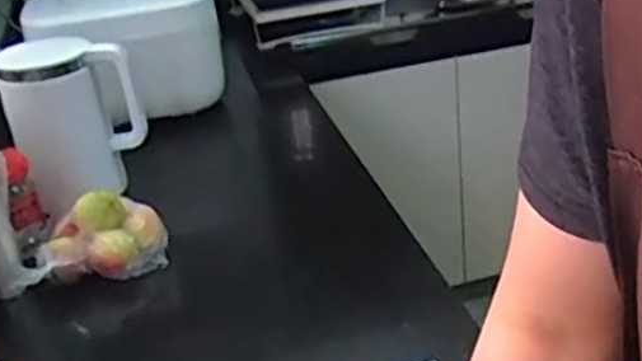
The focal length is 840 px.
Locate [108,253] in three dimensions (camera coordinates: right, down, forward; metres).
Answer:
(-0.257, 0.089, 1.052)

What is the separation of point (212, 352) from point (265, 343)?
0.444ft

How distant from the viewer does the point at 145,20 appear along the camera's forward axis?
1.353 m

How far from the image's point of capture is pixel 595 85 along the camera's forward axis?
12.53 inches

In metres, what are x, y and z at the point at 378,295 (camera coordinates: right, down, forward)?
(0.147, 0.293, 2.127)

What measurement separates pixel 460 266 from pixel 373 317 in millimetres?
261

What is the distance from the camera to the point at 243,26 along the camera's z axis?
1.955m

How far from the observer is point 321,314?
1.994 m

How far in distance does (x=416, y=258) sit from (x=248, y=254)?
556 millimetres

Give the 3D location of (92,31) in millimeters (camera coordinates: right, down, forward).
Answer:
(-333, -219, 1267)

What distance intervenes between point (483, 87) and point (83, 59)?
3.570 feet

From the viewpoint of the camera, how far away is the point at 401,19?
1904 mm

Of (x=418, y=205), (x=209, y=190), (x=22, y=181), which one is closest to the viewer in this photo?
(x=22, y=181)

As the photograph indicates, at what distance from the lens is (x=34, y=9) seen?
4.410 ft

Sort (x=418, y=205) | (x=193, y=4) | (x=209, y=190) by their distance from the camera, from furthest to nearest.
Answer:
1. (x=418, y=205)
2. (x=209, y=190)
3. (x=193, y=4)

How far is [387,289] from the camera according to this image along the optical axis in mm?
2142

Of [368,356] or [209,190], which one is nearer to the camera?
[209,190]

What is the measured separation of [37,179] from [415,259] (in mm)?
1241

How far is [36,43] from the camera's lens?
1.244m

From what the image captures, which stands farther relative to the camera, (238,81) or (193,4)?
(238,81)

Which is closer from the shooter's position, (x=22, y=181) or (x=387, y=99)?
(x=22, y=181)

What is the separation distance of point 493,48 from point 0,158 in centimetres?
129.3

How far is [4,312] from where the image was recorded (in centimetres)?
106.9
